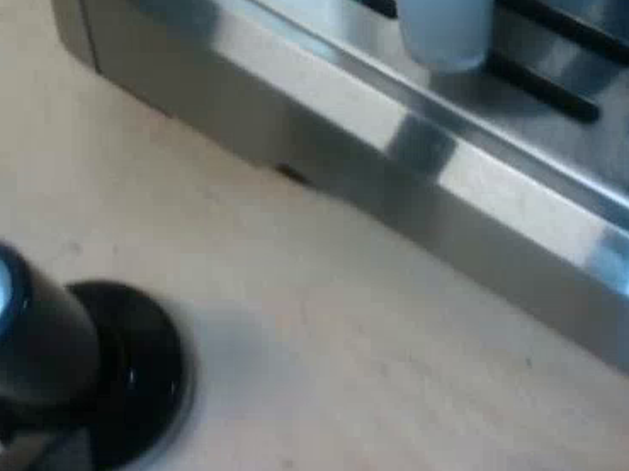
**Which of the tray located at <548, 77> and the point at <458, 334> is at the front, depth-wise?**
The tray located at <548, 77>.

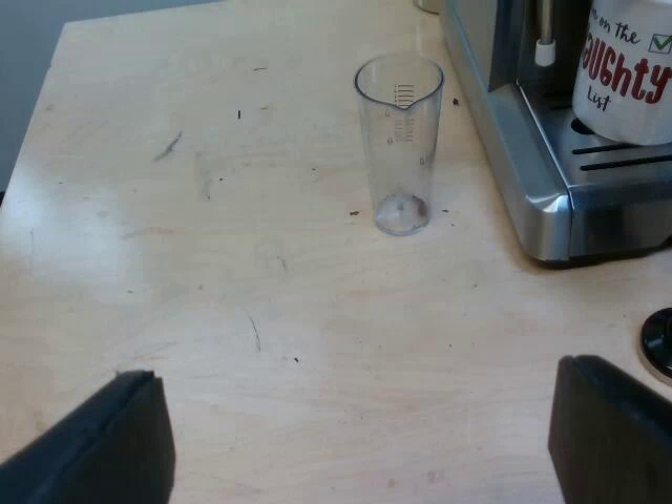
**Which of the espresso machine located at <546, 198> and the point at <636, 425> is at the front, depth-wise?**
The point at <636, 425>.

